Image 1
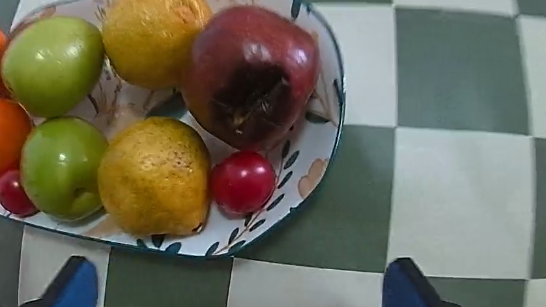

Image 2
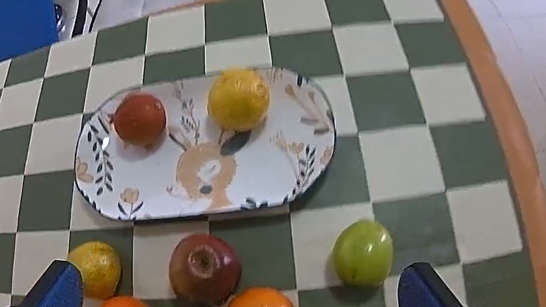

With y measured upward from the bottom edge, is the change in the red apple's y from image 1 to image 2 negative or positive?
negative

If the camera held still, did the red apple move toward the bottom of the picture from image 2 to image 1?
no

